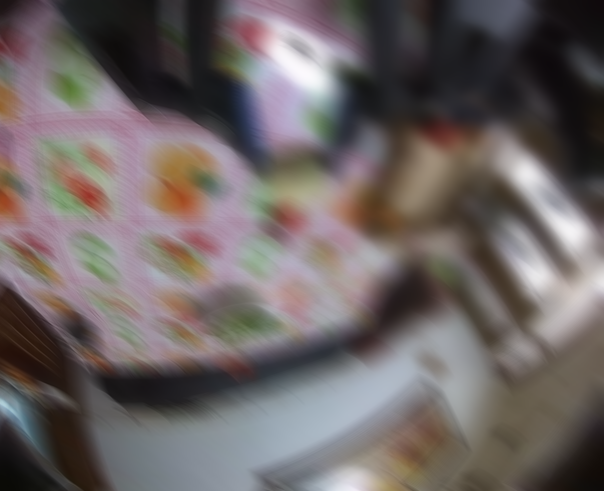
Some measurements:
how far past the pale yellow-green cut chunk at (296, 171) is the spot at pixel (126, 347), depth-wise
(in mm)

254 mm

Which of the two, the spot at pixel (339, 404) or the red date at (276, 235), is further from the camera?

the spot at pixel (339, 404)

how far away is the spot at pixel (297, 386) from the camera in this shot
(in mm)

1510 mm

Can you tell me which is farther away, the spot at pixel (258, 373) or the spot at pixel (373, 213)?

the spot at pixel (258, 373)

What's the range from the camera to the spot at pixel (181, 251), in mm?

281 mm

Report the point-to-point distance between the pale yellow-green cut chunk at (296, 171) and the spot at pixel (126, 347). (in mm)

544 mm

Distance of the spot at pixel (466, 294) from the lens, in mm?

2641 mm

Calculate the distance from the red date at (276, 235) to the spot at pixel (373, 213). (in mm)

162 mm

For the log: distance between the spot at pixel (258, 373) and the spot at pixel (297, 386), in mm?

434 mm

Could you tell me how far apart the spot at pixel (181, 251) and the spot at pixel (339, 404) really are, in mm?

1899 mm

